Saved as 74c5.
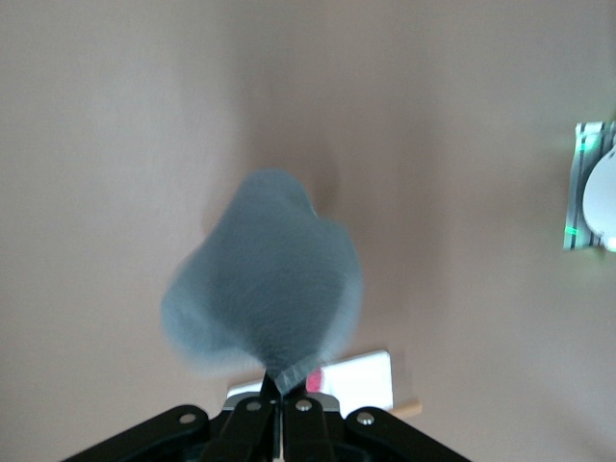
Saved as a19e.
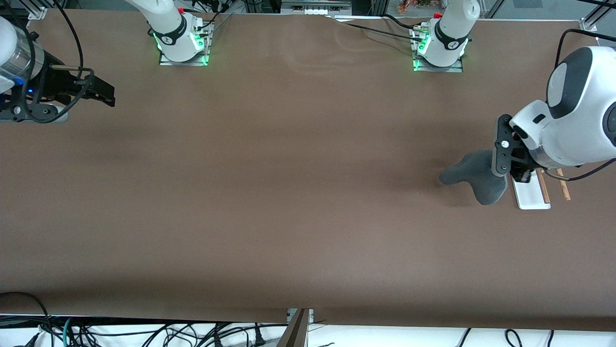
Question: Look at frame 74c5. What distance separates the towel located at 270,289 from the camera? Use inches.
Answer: About 6.1 in.

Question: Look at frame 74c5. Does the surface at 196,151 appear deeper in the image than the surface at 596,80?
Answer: No.

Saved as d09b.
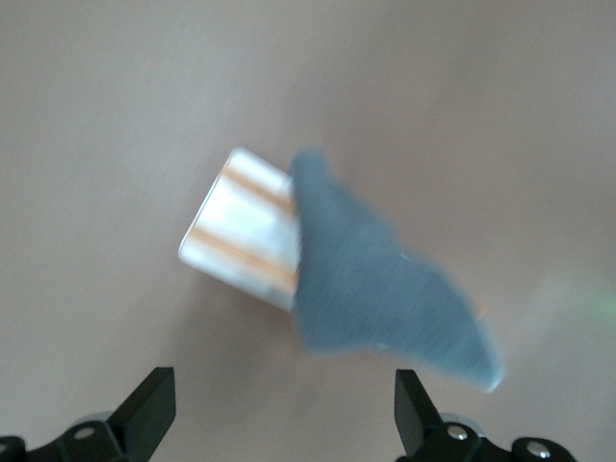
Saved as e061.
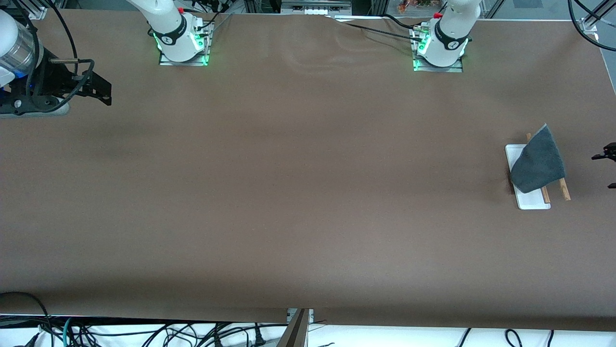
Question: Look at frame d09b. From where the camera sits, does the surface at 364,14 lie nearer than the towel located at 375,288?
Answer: No.

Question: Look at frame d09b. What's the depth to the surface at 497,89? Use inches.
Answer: About 15.8 in.

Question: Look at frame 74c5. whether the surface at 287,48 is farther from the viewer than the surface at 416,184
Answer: No.

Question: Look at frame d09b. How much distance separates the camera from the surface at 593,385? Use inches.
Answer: About 18.9 in.

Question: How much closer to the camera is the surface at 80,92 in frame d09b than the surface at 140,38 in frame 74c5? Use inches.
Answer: 3.8 in.

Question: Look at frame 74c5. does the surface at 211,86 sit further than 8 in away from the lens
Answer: Yes.

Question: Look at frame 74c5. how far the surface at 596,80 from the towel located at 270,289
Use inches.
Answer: About 24.5 in.

